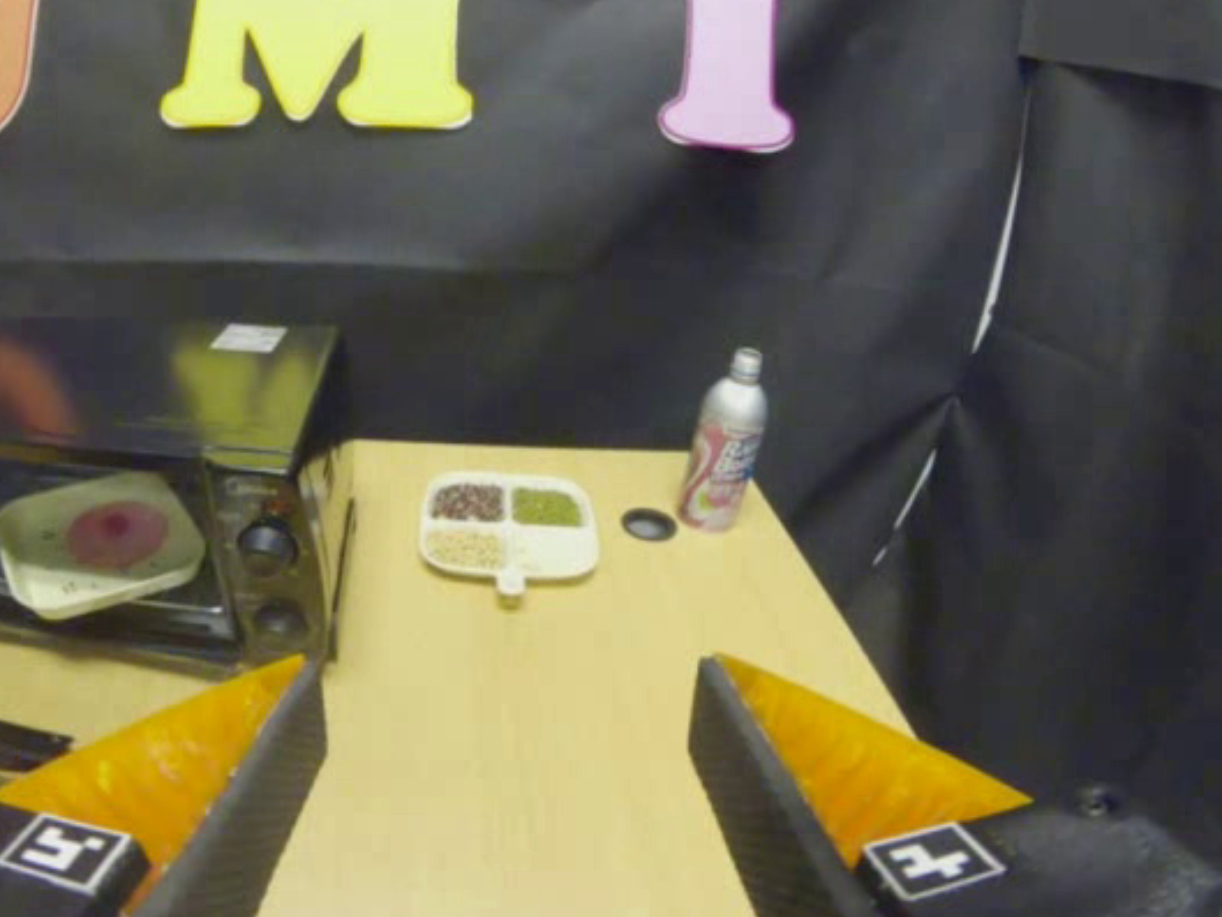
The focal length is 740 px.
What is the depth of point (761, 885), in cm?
8.6
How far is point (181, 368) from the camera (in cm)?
48.5
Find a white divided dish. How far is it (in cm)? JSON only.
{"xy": [507, 548], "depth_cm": 61.2}
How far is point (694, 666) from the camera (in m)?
0.49
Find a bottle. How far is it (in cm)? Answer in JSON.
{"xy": [733, 421], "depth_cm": 61.7}
